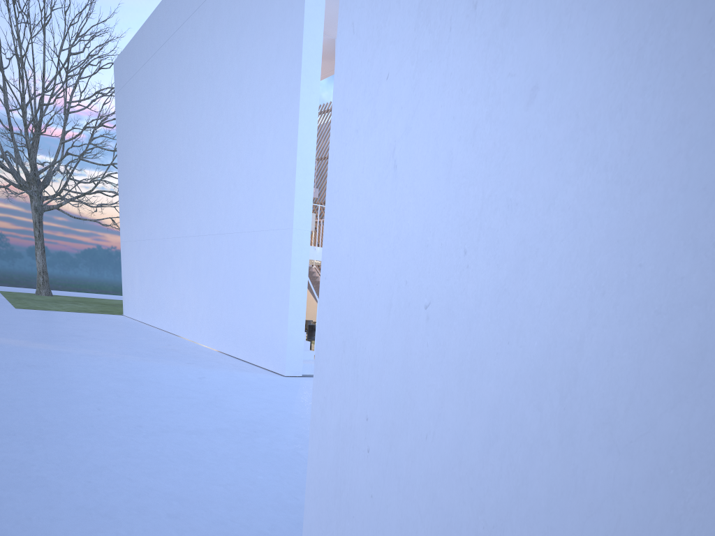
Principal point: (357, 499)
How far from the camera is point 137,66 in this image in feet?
29.9

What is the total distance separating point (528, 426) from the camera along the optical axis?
812mm

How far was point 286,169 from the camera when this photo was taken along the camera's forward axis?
212 inches

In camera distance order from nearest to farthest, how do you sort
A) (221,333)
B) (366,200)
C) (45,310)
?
1. (366,200)
2. (221,333)
3. (45,310)

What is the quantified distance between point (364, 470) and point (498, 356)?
0.42 metres

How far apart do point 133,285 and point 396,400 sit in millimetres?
11358

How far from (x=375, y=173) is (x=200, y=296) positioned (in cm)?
739

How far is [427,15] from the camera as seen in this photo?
35.2 inches

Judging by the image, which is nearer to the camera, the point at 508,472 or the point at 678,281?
the point at 678,281

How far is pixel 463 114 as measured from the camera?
854mm

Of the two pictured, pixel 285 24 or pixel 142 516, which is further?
pixel 285 24

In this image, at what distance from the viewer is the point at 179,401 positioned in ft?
13.8

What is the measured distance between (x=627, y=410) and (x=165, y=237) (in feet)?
31.5

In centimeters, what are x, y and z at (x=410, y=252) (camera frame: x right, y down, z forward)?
(9, -42, 99)

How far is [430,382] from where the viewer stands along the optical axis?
0.98 m

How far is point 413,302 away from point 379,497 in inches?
14.7

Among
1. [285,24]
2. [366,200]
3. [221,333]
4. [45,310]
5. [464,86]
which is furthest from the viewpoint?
[45,310]

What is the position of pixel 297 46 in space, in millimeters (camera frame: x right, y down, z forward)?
(-520, -3940, 5000)

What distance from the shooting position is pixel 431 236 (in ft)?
3.08

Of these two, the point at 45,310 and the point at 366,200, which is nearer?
the point at 366,200

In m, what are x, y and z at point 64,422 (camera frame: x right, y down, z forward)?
(-1.70, -0.44, 3.34)

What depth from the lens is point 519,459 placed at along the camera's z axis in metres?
0.83

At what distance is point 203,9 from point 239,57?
1.38 metres
